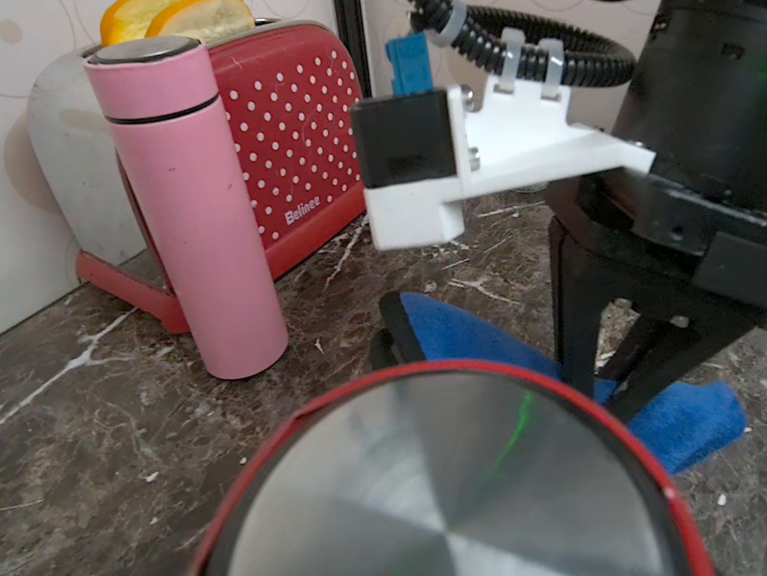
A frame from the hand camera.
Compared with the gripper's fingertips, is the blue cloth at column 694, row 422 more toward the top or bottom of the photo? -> Top
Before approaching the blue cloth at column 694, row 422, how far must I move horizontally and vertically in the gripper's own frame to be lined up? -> Right by 9.6 cm, down by 6.2 cm
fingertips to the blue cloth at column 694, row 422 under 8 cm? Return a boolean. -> False
